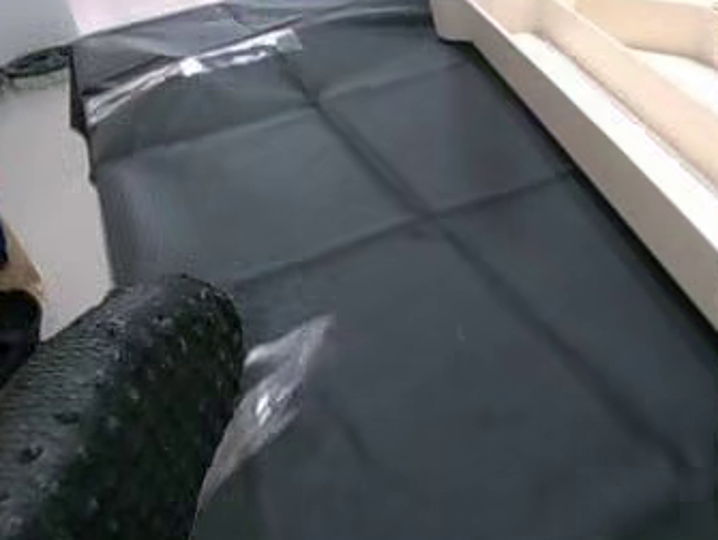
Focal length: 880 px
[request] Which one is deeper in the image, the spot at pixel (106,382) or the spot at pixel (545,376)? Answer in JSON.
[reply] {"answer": "spot at pixel (545,376)"}
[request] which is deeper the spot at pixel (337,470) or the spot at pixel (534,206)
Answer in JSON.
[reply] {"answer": "spot at pixel (534,206)"}
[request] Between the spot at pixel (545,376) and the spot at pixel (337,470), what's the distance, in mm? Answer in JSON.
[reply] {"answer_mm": 75}
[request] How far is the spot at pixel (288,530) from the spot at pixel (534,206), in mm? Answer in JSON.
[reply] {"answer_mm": 191}
